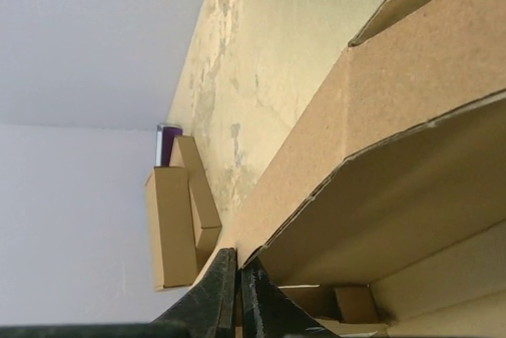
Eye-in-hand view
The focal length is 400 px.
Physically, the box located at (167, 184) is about 17.7 centimeters in length.
